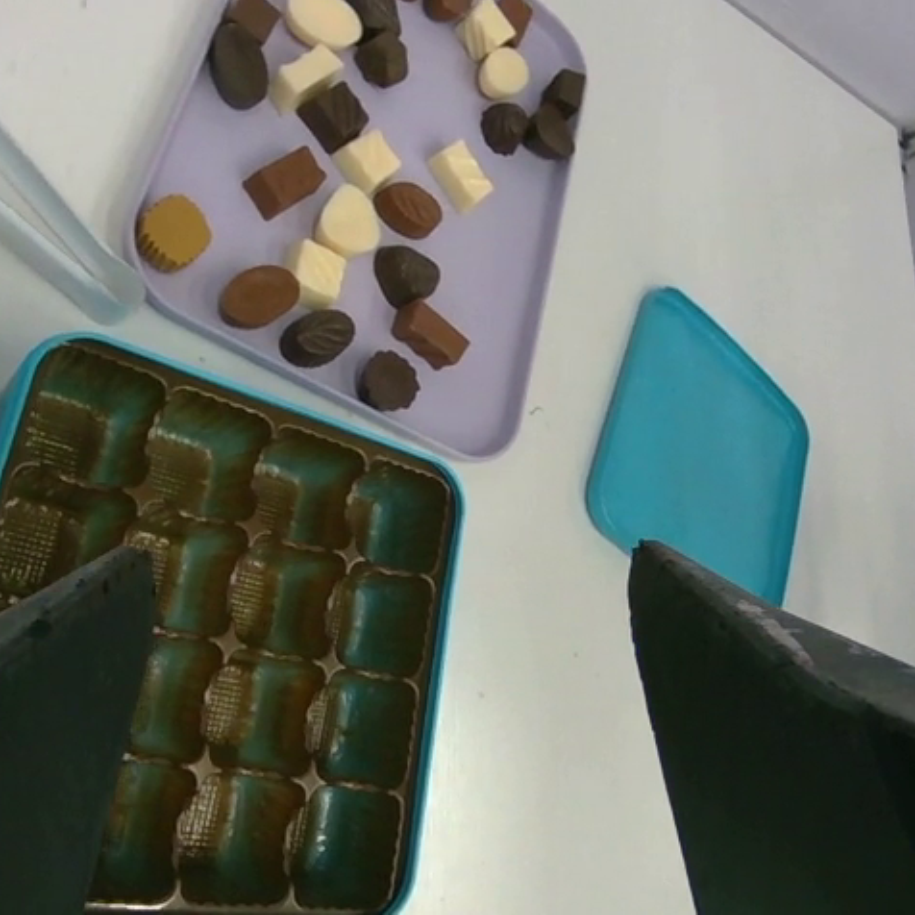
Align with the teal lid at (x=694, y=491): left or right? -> Measured against the claw, the teal lid at (x=694, y=491) lies right.
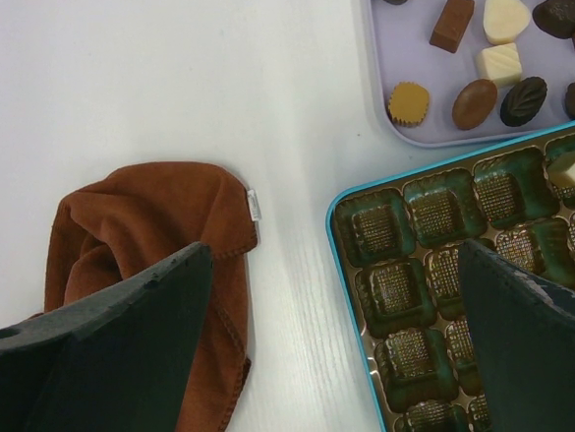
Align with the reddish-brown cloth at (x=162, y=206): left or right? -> Measured against the claw, the reddish-brown cloth at (x=162, y=206) lies left.
